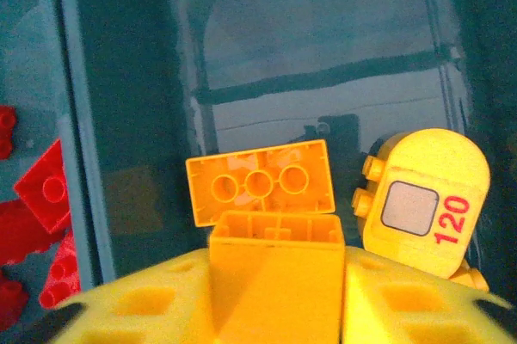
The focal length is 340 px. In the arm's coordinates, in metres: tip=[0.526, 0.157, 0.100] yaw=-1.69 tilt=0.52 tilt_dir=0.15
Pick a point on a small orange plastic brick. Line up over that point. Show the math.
Small orange plastic brick: pixel (275, 271)
Going straight down, the gripper lands at: (276, 266)
Error right in the image ~ 0.002 m
Error up in the image ~ 0.004 m
Image right, in the arm's axes = (cos(yaw), sin(yaw)) = (cos(-1.69), sin(-1.69)) = (-0.119, -0.993)
Image up, in the arm's axes = (-sin(yaw), cos(yaw)) = (0.993, -0.119)
Move = error right * image right + error up * image up = 0.002 * (-0.119, -0.993) + 0.004 * (0.993, -0.119) = (0.004, -0.002) m
Target = tip + move = (0.526, 0.157) + (0.004, -0.002) = (0.530, 0.155) m
Distance to move = sqrt(0.004**2 + (-0.002)**2) = 0.004 m
Already lined up (within 0.02 m)? 0.004 < 0.02, so yes
